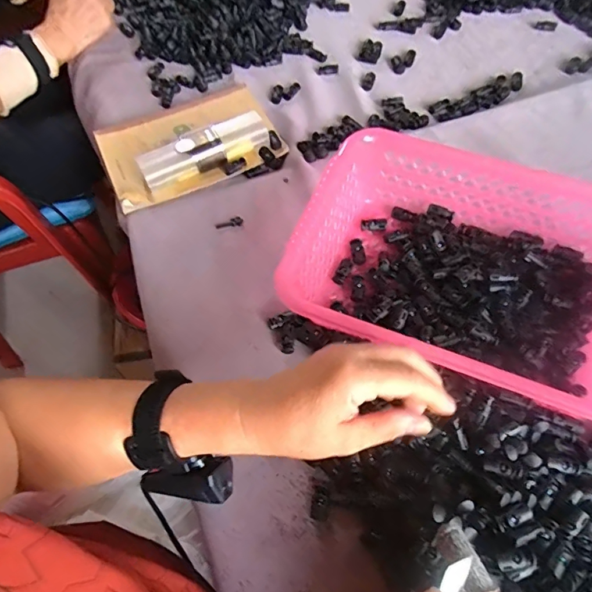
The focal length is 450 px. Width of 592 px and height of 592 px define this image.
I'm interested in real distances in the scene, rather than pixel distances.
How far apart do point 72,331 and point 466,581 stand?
123.2 cm

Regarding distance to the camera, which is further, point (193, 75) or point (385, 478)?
point (193, 75)

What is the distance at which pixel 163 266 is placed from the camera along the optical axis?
47.9cm

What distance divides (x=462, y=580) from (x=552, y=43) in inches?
28.47

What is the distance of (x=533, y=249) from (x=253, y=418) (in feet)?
1.073

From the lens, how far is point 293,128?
0.602 m

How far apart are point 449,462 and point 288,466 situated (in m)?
0.132

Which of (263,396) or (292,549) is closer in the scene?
(263,396)

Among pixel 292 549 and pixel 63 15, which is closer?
pixel 292 549

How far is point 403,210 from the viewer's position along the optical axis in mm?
495

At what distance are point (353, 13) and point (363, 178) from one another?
391 mm

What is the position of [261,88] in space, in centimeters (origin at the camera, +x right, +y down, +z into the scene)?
(-4.7, -28.1, 64.4)

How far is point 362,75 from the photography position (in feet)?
2.154

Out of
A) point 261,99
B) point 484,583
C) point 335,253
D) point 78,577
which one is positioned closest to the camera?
point 78,577

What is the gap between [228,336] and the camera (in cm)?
44.5

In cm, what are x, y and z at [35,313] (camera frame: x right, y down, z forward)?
(-69.1, 4.9, 118.8)

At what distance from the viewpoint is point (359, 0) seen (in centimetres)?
74.7

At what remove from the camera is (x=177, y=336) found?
0.445 meters

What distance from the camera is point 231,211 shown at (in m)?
0.514

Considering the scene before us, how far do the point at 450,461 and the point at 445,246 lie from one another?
21.0 centimetres

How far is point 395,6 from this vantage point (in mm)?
729

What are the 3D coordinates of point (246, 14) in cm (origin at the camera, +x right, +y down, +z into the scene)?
(-7.2, -40.4, 69.0)

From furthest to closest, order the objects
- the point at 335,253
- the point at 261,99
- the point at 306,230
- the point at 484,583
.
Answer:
the point at 261,99 → the point at 335,253 → the point at 306,230 → the point at 484,583
